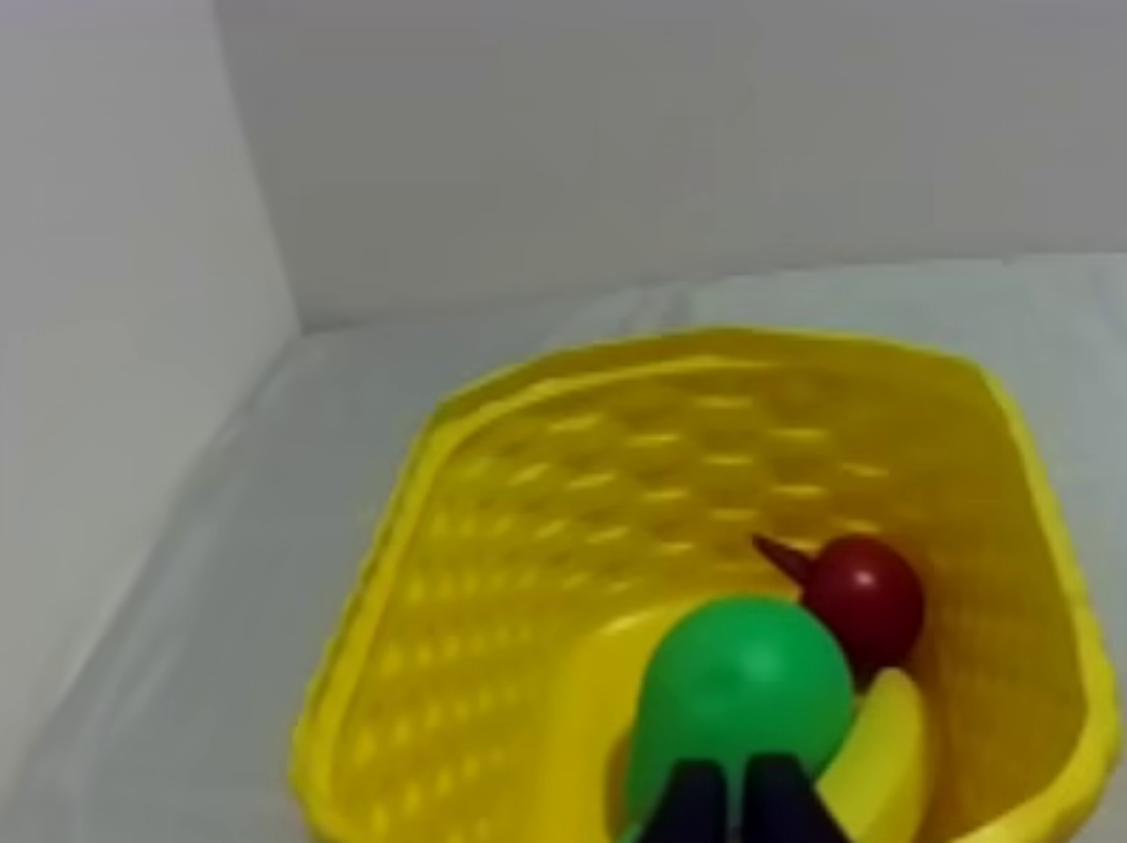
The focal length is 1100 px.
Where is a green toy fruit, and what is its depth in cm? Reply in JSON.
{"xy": [750, 679], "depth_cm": 32.6}
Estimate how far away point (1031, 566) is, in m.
0.301
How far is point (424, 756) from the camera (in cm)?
31.8
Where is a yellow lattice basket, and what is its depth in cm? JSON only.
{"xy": [603, 464], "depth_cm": 40.6}
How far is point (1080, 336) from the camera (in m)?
0.578
